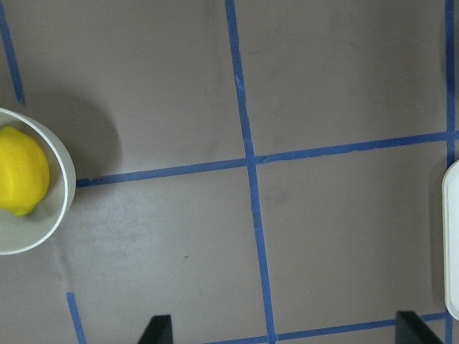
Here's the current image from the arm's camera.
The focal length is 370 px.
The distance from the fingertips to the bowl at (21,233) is 36.2 cm.
